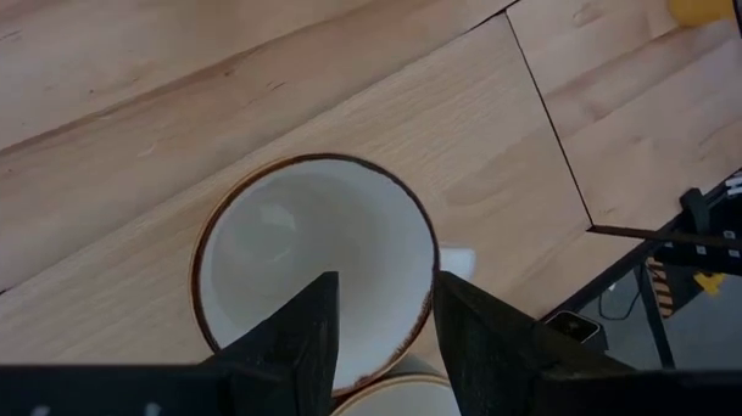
The gap between the jaw tips and the white handle is about 21cm.
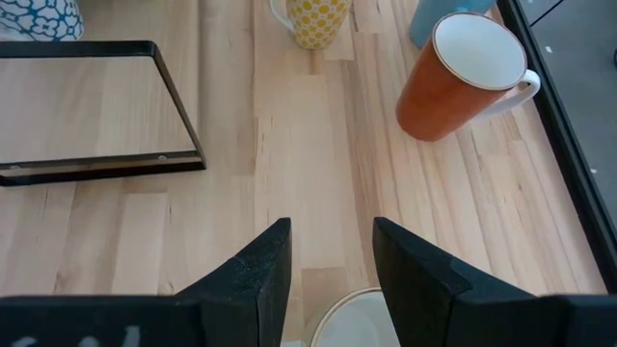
The gap between the jaw tips and the yellow-dotted mug seen at (313, 22) is about 33cm.
